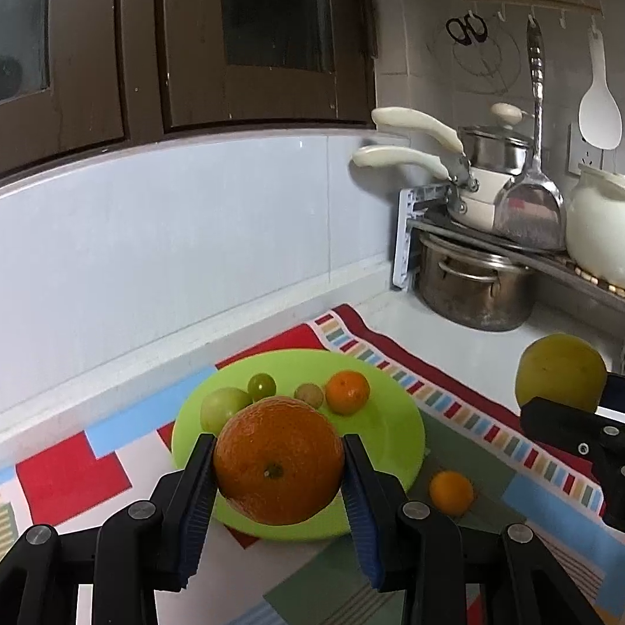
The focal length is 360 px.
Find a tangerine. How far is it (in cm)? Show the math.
Position in the image: (348, 390)
Opposite edges: (331, 377), (362, 408)
Span in the image = √((362 − 331)² + (408 − 377)²) = 44 px
True span ≈ 4.1 cm
Distance from the camera = focal length × true span / span in the image = 360 × 4.1 / 44 = 33.5 cm
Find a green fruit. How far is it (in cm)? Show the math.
Position in the image: (220, 408)
Opposite edges: (200, 426), (239, 389)
Span in the image = √((239 − 200)² + (426 − 389)²) = 54 px
True span ≈ 4.6 cm
Distance from the camera = focal length × true span / span in the image = 360 × 4.6 / 54 = 30.7 cm
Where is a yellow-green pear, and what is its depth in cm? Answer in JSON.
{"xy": [559, 372], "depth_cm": 12.2}
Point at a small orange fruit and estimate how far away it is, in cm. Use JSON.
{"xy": [452, 492], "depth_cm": 22.9}
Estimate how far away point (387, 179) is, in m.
0.47
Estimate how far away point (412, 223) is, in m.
0.46
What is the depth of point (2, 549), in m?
0.21
